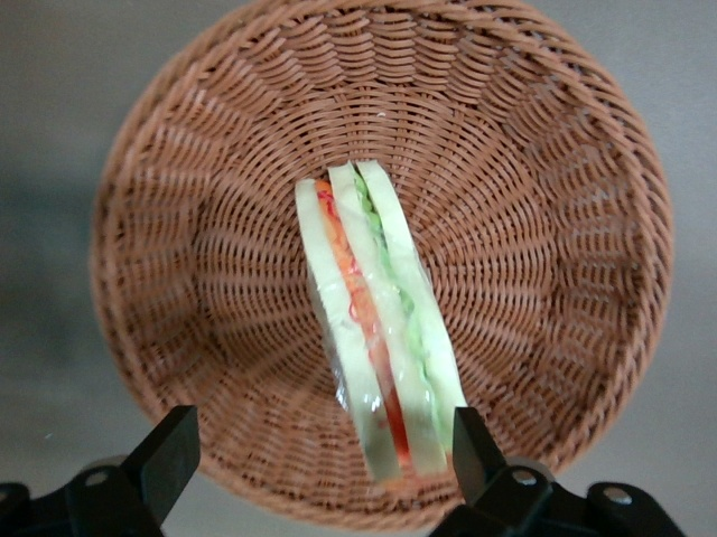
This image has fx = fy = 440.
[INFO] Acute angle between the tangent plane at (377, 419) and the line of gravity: 71 degrees
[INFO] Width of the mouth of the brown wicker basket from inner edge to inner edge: 0.274 meters
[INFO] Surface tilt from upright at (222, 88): 31 degrees
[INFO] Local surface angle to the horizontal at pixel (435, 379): 34 degrees
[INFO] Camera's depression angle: 76 degrees
